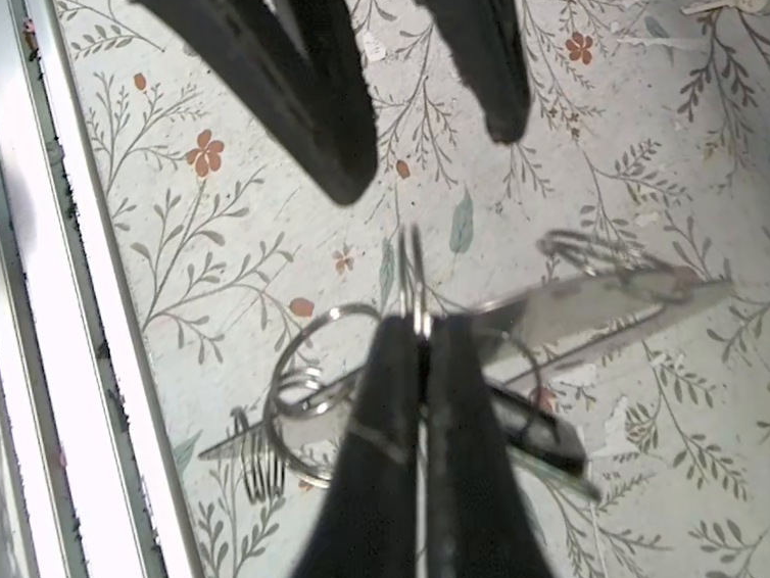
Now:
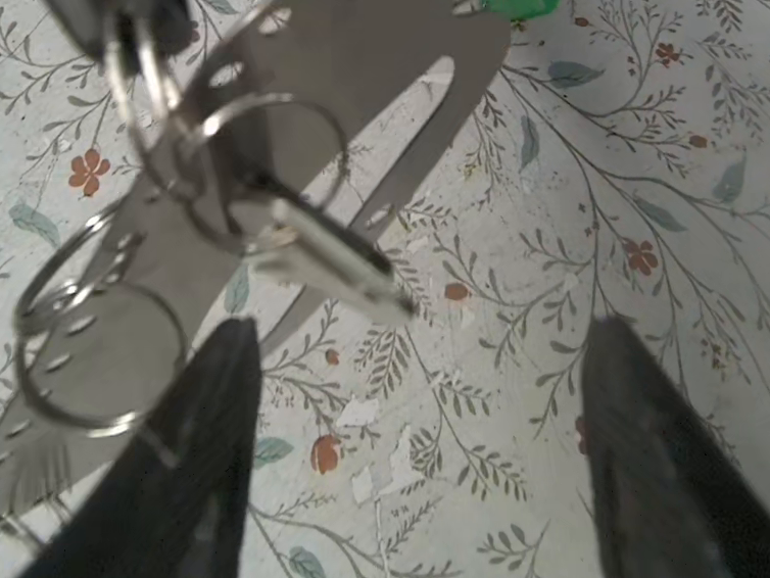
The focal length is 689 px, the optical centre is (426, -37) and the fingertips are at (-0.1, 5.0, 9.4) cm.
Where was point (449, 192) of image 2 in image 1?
[686, 170]
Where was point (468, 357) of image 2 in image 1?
[693, 345]
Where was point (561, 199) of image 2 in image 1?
out of view
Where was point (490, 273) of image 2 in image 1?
[726, 263]
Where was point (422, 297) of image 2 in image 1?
[646, 274]
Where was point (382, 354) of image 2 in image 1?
[603, 326]
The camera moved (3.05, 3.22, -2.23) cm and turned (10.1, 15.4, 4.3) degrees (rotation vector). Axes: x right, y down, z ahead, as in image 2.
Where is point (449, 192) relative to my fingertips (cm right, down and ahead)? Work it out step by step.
Match in image 1: (686, 170)
Lens distortion: small
With the camera's turn undone = (686, 170) rotated by (-10.1, -15.4, -4.3) degrees = (519, 279)
Shift in y = 279 − 192 = 87 px
Pixels from centre = 279 − (-37) = 316 px
Depth = (focal length × move down − pixels from centre × move ahead) / shift = (689 × 3.22 − 316 × (-2.23)) / 87 = (2218.58 − (-704.68)) / 87 = 2923.26 / 87 = 33.6 cm
Right of the camera ≈ 1.2 cm
Down from the camera ≈ 10.5 cm
Offset = (right, down, depth) − fingertips = (1.2, 10.5, 33.6) − (-0.1, 5.0, 9.4) = (1.3, 5.5, 24.2) cm
Between the fingers? no
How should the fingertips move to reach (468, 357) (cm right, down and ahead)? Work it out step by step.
Match in image 1: (693, 345)
Lens distortion: small
With the camera's turn undone = (693, 345) rotated by (-10.1, -15.4, -4.3) degrees = (547, 469)
Shift in y = 469 − 357 = 112 px
Pixels from centre = 469 − (-37) = 506 px
Depth = (focal length × move down − pixels from centre × move ahead) / shift = (689 × 3.22 − 506 × (-2.23)) / 112 = (2218.58 − (-1128.38)) / 112 = 3346.96 / 112 = 29.9 cm
Right of the camera ≈ 1.8 cm
Down from the camera ≈ 16.1 cm
Offset = (right, down, depth) − fingertips = (1.8, 16.1, 29.9) − (-0.1, 5.0, 9.4) = (1.9, 11.1, 20.5) cm
Between the fingers? no
